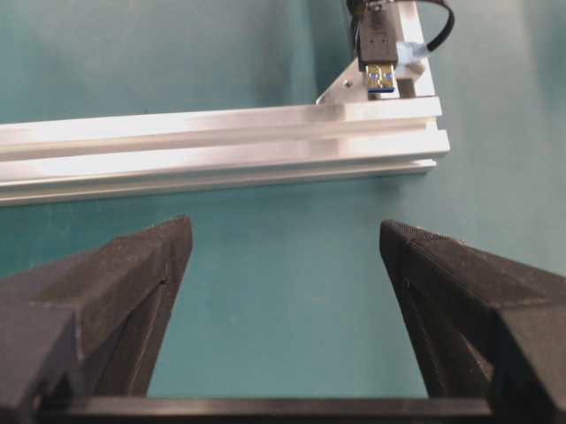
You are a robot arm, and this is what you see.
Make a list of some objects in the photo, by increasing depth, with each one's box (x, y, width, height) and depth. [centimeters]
1. black USB connector: [357, 6, 41, 88]; 24.4 cm
2. silver metal bracket: [0, 3, 449, 202]; 27.4 cm

